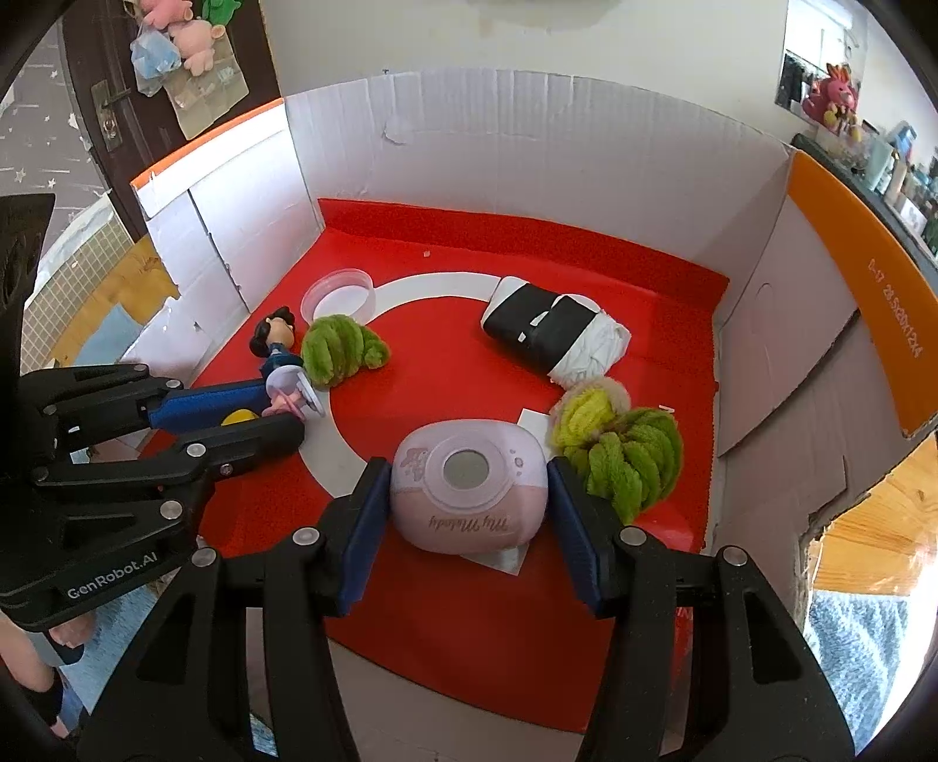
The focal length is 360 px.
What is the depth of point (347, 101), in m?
0.147
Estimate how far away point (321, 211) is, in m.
0.216
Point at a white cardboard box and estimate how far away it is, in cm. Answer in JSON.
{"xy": [528, 134], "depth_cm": 13.9}
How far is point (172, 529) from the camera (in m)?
0.066
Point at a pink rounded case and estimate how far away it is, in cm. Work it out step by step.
Position in the image: (469, 499)
Edge pixels: (390, 489), (547, 489)
Span in the image = 547 - 390 = 157 px
Real span ≈ 4.7 cm
Distance from the camera = focal length × real span / span in the image = 360 × 4.7 / 157 = 10.8 cm
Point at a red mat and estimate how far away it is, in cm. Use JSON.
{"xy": [446, 363], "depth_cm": 15.8}
